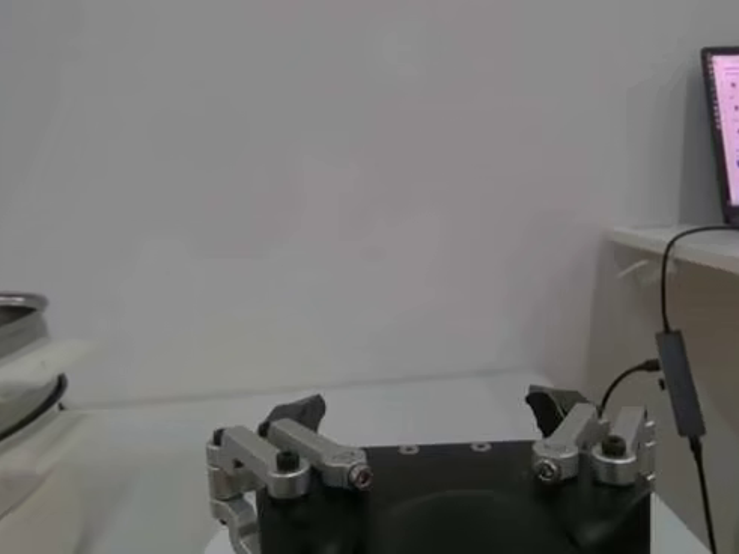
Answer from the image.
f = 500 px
what's the real distance point (351, 130) to point (143, 172)
Measure in m. Number only.
Answer: 0.283
Length of the straight line joining point (501, 372) and point (50, 313)? Measure in m. Number only.
Answer: 0.656
Give me the range from the camera to point (501, 372). Measure in m. Number only.
Answer: 0.761
What's the depth to point (351, 130)? Measure in m. Number only.
Answer: 0.687
Point (298, 377) from point (637, 107), distance? Measure in m. Number only.
Answer: 0.638
Tell me the distance from the viewpoint to point (143, 172). Measure in m. Number only.
Answer: 0.686
Need depth of point (637, 107) from the camera. Measure in m. Number only.
Answer: 0.703
What depth would a depth sensor at the camera report for point (632, 80)? Measure in m. Number only.
Answer: 0.694
